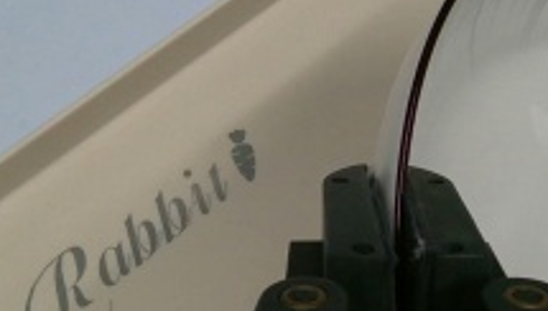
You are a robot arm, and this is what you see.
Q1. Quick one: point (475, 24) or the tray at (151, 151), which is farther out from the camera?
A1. the tray at (151, 151)

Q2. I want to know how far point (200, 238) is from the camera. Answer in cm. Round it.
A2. ~20 centimetres

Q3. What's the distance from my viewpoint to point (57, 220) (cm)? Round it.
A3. ~20 centimetres

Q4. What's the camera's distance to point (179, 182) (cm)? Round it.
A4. ~21 centimetres

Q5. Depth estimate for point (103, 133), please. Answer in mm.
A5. ~212 millimetres

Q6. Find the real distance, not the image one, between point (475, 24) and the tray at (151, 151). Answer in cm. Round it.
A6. ~12 centimetres

